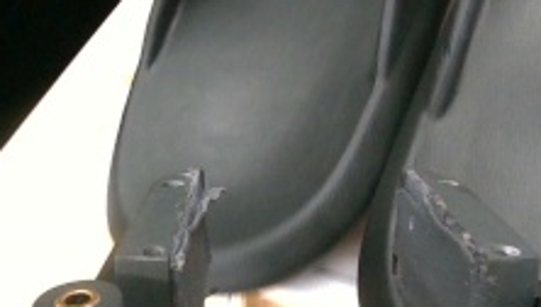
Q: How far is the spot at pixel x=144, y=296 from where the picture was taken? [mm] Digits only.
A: 71
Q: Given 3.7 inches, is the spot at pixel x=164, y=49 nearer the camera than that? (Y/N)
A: N.
